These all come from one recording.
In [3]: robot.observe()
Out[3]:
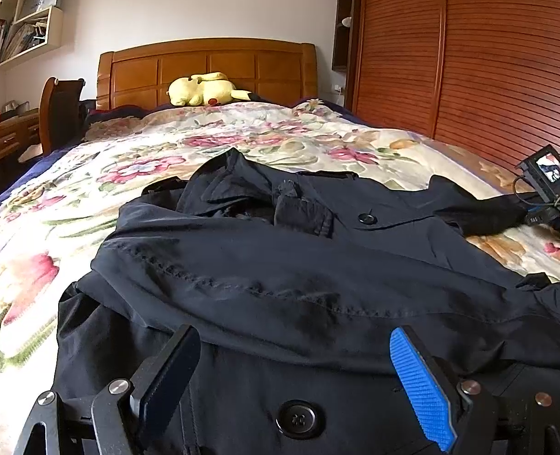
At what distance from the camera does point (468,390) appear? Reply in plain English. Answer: Close to 5.4 cm.
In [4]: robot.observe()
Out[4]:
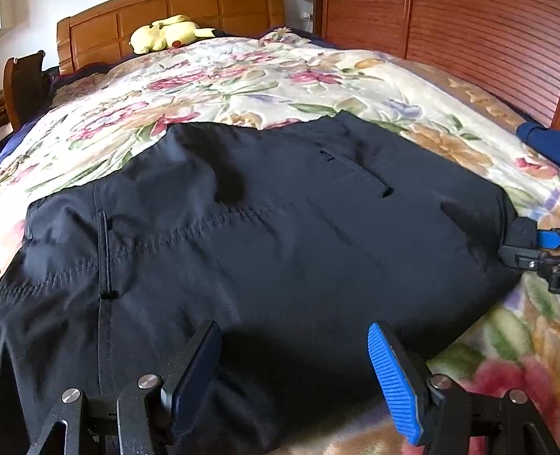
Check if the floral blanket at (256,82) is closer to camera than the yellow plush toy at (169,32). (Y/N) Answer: Y
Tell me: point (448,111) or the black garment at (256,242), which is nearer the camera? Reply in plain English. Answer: The black garment at (256,242) sits closer.
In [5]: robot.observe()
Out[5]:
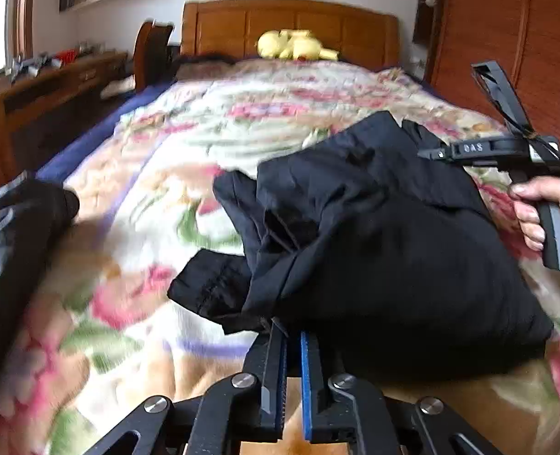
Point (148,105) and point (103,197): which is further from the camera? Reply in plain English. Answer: The more distant is point (148,105).
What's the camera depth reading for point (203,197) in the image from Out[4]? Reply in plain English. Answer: About 20.3 cm from the camera.
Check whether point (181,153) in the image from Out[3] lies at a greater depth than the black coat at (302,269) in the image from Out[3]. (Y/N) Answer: Y
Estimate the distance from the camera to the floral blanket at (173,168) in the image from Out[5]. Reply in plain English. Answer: Close to 40.0 cm.
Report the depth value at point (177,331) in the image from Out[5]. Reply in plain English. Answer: 17.5 cm or so.
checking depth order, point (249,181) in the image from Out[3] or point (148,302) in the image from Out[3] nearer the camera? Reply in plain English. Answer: Looks like point (148,302) in the image from Out[3].
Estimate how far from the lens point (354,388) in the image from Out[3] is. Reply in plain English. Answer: The camera is 13.9 cm from point (354,388) in the image from Out[3].
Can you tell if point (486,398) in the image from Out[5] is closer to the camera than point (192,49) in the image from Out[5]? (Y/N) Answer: Y
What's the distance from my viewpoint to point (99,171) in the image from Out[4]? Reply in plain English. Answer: Estimated at 33.9 cm.
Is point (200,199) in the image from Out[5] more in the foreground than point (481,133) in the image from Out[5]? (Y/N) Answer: Y
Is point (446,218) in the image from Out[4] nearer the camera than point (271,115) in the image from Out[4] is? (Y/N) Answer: Y
